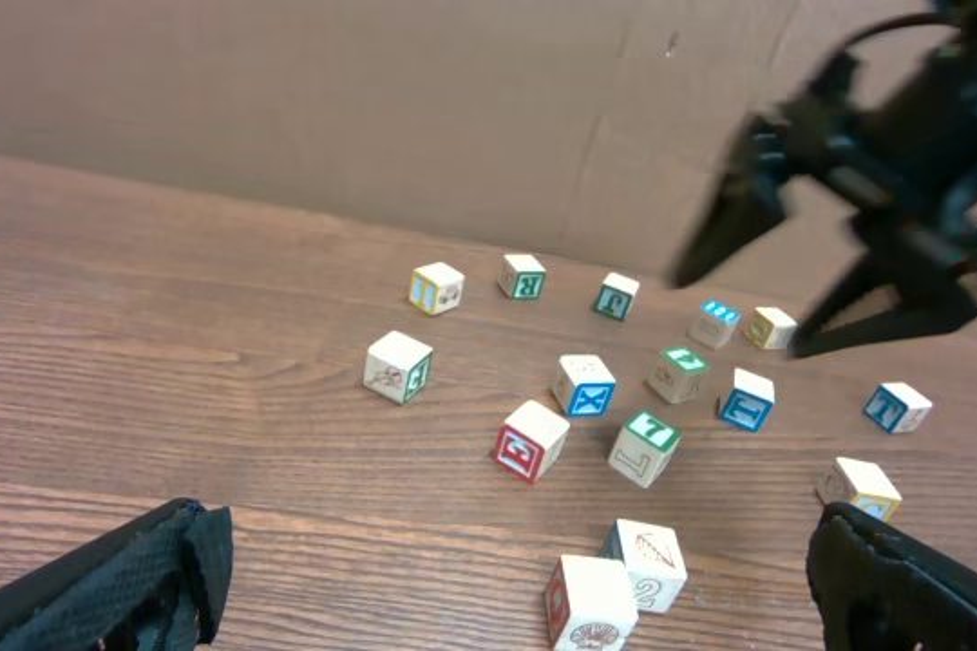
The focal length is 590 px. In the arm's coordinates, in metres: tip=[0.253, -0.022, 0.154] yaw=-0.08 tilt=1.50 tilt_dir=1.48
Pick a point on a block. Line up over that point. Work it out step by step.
Block: pixel (592, 612)
Where the gripper would land: below the image
Offset right in the image ~ 0.072 m
Offset up in the image ~ 0.085 m
Image right, in the arm's axes = (cos(yaw), sin(yaw)) = (cos(-0.08), sin(-0.08)) = (0.997, -0.080)
Image up, in the arm's axes = (-sin(yaw), cos(yaw)) = (0.080, 0.997)
Move = offset right * image right + offset up * image up = 0.072 * (0.997, -0.080) + 0.085 * (0.080, 0.997) = (0.079, 0.079) m
New position = tip + move = (0.253, -0.022) + (0.079, 0.079) = (0.332, 0.057) m
Length of the move = sqrt(0.079**2 + 0.079**2) = 0.112 m
Lined up already (within 0.02 m)? 0.112 >= 0.02, so no
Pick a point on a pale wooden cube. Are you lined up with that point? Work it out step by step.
Pale wooden cube: pixel (639, 543)
Where the gripper would land: below the image
Offset right in the image ~ 0.101 m
Offset up in the image ~ 0.124 m
Image right, in the arm's axes = (cos(yaw), sin(yaw)) = (cos(-0.08), sin(-0.08)) = (0.997, -0.080)
Image up, in the arm's axes = (-sin(yaw), cos(yaw)) = (0.080, 0.997)
Move = offset right * image right + offset up * image up = 0.101 * (0.997, -0.080) + 0.124 * (0.080, 0.997) = (0.111, 0.116) m
New position = tip + move = (0.253, -0.022) + (0.111, 0.116) = (0.364, 0.094) m
Length of the move = sqrt(0.111**2 + 0.116**2) = 0.161 m
Lined up (within 0.02 m)? 0.161 >= 0.02, so no
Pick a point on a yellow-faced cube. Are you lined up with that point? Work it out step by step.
Yellow-faced cube: pixel (438, 281)
Where the gripper would land: below the image
Offset right in the image ~ -0.018 m
Offset up in the image ~ 0.348 m
Image right, in the arm's axes = (cos(yaw), sin(yaw)) = (cos(-0.08), sin(-0.08)) = (0.997, -0.080)
Image up, in the arm's axes = (-sin(yaw), cos(yaw)) = (0.080, 0.997)
Move = offset right * image right + offset up * image up = -0.018 * (0.997, -0.080) + 0.348 * (0.080, 0.997) = (0.010, 0.348) m
New position = tip + move = (0.253, -0.022) + (0.010, 0.348) = (0.263, 0.326) m
Length of the move = sqrt(0.010**2 + 0.348**2) = 0.348 m
Lined up (within 0.02 m)? 0.348 >= 0.02, so no
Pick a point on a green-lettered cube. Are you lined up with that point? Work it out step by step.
Green-lettered cube: pixel (523, 272)
Where the gripper would land: below the image
Offset right in the image ~ 0.051 m
Offset up in the image ~ 0.400 m
Image right, in the arm's axes = (cos(yaw), sin(yaw)) = (cos(-0.08), sin(-0.08)) = (0.997, -0.080)
Image up, in the arm's axes = (-sin(yaw), cos(yaw)) = (0.080, 0.997)
Move = offset right * image right + offset up * image up = 0.051 * (0.997, -0.080) + 0.400 * (0.080, 0.997) = (0.083, 0.395) m
New position = tip + move = (0.253, -0.022) + (0.083, 0.395) = (0.336, 0.373) m
Length of the move = sqrt(0.083**2 + 0.395**2) = 0.404 m
Lined up (within 0.02 m)? 0.404 >= 0.02, so no
